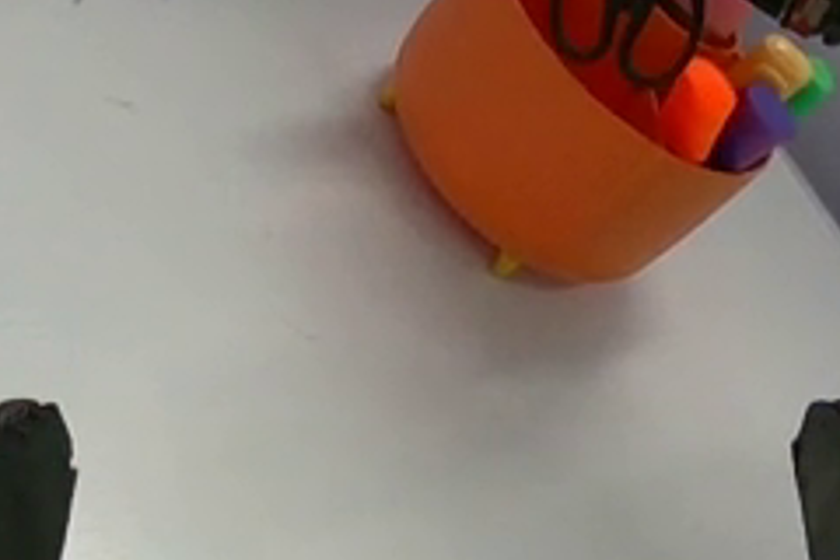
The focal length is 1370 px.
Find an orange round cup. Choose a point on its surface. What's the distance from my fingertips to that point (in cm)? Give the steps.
Where the fingertips would meet: pixel (428, 424), depth ≈ 14.9 cm
Orange round cup: pixel (579, 201), depth ≈ 52.7 cm
Ahead = object depth - fingertip depth = 52.7 - 14.9 = 37.8 cm
Right of the fingertips ≈ 4.3 cm
Down from the fingertips ≈ -4.5 cm
Straight-line distance = √(ahead² + right² + down²) = √(37.8² + 4.3² + (-4.5)²) = 38.3 cm
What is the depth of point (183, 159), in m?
0.486
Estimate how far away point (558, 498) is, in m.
0.501
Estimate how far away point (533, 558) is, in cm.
47.3
